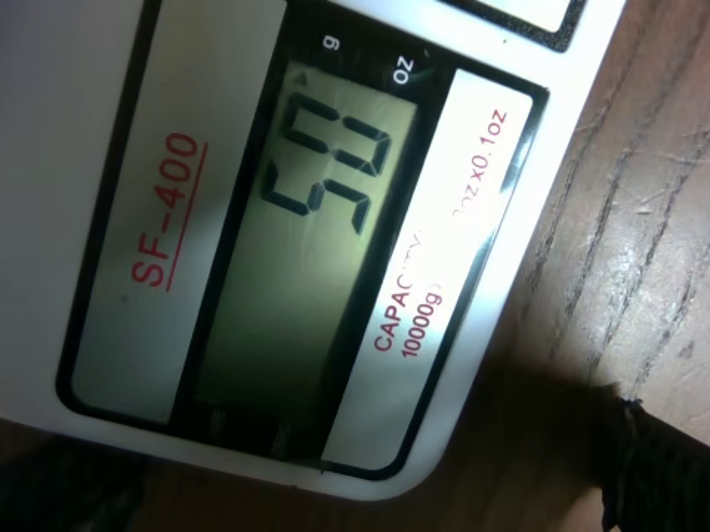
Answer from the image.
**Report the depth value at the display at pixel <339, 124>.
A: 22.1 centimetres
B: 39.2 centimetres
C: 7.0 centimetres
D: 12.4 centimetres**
C

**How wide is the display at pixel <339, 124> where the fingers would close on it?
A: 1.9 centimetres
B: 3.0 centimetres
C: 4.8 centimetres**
A

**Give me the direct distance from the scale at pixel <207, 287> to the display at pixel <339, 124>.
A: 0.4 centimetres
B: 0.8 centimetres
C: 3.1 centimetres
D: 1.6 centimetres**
C

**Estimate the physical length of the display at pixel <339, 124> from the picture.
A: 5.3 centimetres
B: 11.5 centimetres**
A

